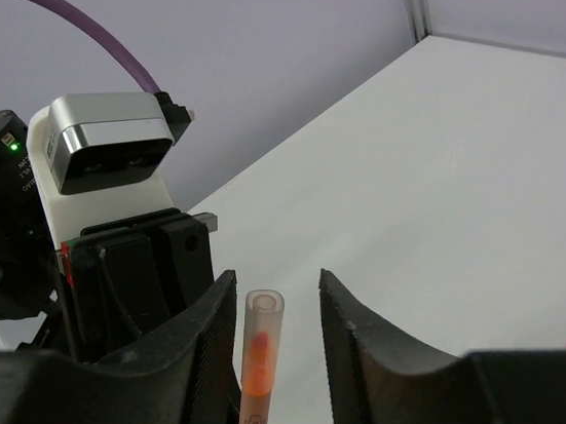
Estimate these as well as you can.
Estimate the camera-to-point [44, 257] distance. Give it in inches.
9 inches

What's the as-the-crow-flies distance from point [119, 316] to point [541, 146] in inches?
20 inches

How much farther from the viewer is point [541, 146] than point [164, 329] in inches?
16 inches

